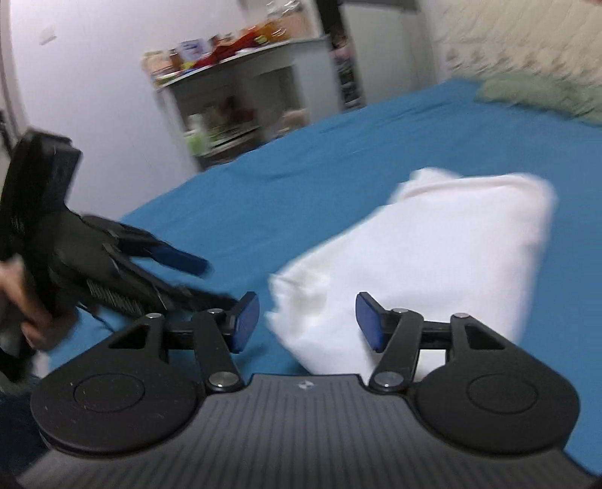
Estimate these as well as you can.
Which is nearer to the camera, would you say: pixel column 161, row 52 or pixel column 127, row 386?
pixel column 127, row 386
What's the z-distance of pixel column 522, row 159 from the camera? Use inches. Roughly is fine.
15 inches
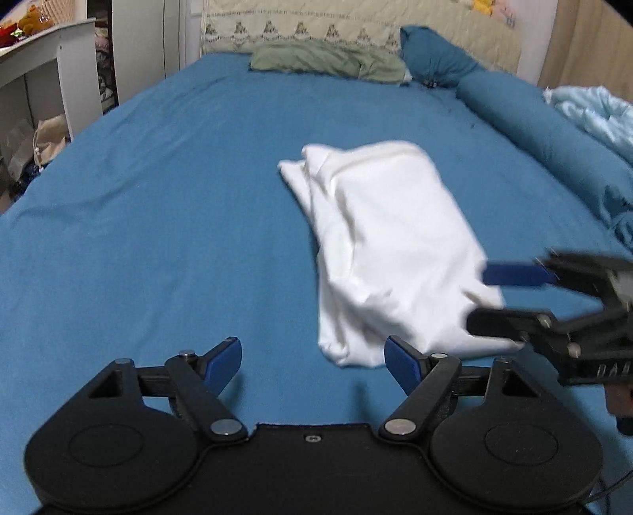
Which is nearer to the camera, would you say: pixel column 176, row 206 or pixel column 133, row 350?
pixel column 133, row 350
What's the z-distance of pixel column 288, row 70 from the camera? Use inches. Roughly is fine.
34 inches
